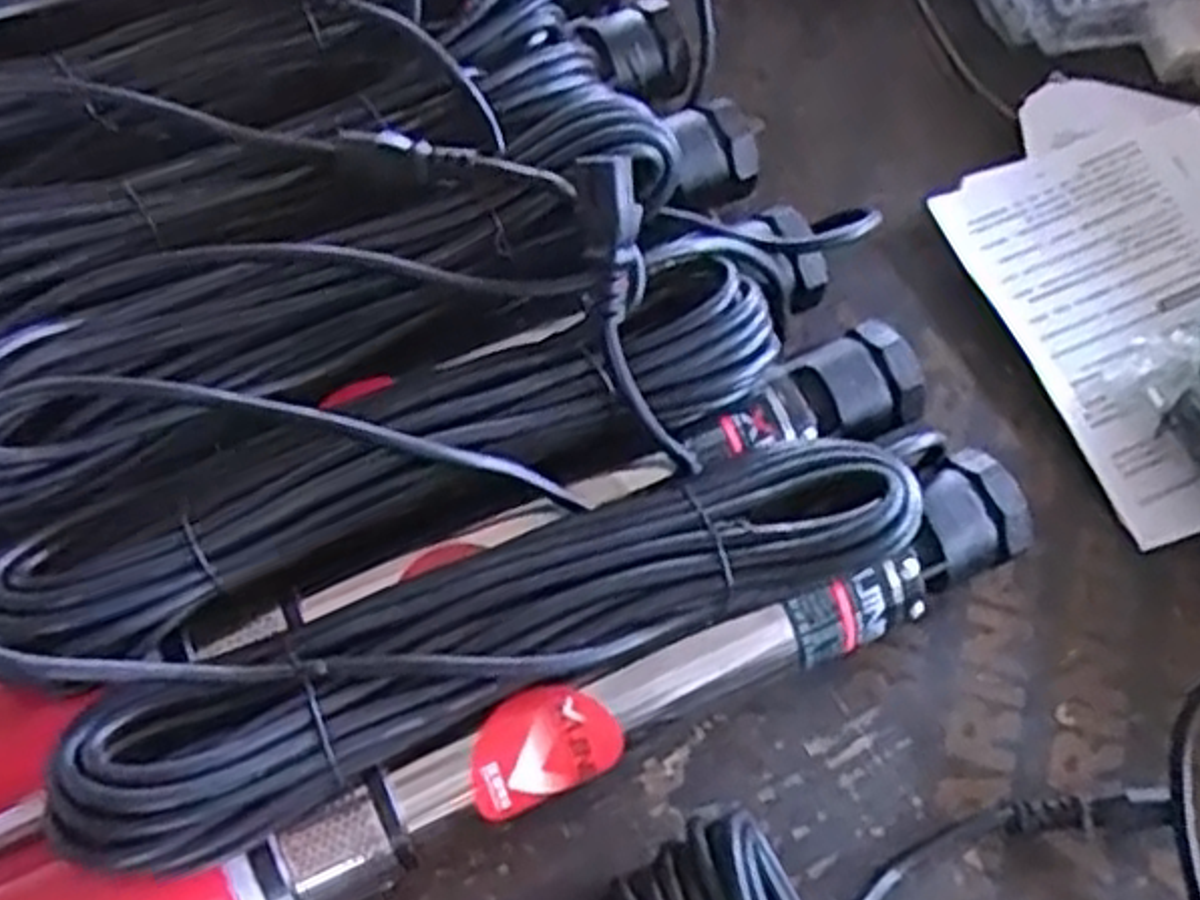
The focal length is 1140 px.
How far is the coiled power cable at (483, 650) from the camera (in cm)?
43.4
